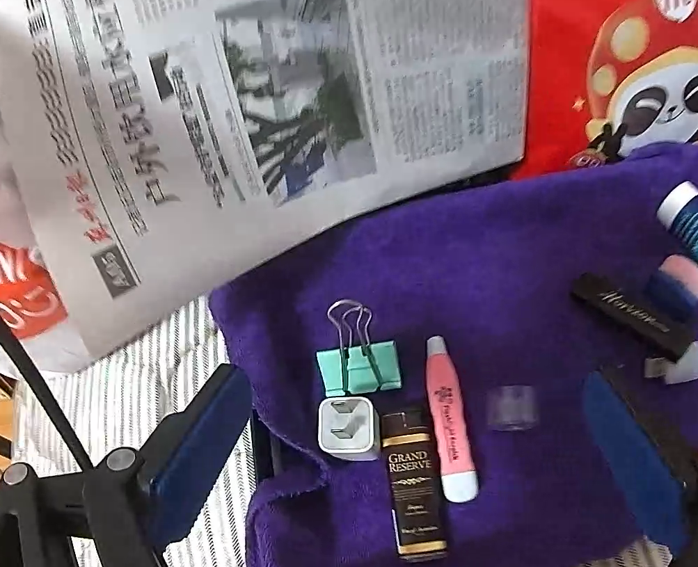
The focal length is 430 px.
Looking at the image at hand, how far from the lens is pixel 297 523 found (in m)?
0.175

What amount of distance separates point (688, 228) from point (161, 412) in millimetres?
361

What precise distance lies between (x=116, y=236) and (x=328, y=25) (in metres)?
0.132

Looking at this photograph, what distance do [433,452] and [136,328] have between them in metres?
0.146

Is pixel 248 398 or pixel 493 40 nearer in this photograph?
pixel 248 398

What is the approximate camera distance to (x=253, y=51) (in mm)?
173

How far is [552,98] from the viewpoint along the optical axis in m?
0.212

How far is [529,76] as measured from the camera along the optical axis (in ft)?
0.662

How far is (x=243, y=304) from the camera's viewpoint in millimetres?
234

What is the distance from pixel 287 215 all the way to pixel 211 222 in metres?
0.043

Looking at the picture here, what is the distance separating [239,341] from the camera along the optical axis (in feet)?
0.731

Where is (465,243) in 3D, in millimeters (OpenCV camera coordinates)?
(71, -24, 254)

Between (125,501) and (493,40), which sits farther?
(493,40)

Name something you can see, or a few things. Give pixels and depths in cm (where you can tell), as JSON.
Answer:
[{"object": "white charger plug", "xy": [346, 428], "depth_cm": 19.0}, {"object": "clear cap", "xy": [512, 408]}, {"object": "newspaper", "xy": [286, 60], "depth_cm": 17.8}, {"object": "green binder clip", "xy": [359, 369], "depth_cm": 22.1}, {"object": "purple towel", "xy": [495, 254], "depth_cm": 25.2}, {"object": "pink tube", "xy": [451, 428], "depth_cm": 19.4}]

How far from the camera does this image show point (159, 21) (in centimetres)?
15.3

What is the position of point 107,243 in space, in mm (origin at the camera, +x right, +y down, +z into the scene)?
(-103, -15, 159)

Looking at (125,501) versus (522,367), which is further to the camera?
(522,367)

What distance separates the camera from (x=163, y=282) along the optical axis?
172 millimetres
